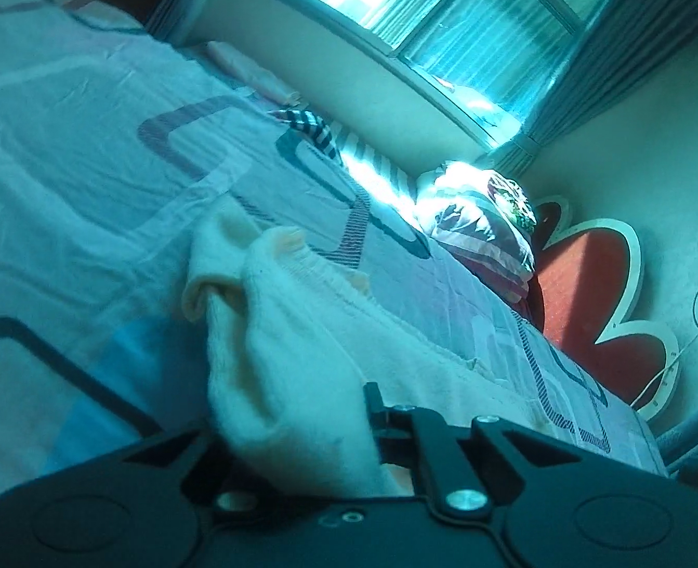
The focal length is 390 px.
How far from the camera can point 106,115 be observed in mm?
274

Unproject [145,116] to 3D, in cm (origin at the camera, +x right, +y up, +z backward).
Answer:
(-19.7, 16.5, -31.4)

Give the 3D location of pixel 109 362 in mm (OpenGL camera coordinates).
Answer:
(-113, -36, -154)

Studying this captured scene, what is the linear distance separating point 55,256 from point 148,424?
0.106 metres

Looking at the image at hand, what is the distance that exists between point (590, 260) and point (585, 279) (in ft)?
0.324

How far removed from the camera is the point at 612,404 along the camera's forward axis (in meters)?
0.694

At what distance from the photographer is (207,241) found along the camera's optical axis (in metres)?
0.226

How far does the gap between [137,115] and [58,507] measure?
0.362 m

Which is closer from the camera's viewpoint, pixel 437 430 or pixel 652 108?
pixel 437 430

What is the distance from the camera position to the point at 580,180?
1.871 meters

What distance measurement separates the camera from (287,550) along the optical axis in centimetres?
4.8

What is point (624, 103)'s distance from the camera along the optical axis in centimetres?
160.1

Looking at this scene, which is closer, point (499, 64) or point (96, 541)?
point (96, 541)

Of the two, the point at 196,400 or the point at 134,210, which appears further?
the point at 134,210

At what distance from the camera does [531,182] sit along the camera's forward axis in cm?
194.8

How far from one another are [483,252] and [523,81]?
3.842 feet

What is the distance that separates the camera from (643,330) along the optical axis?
1047 mm
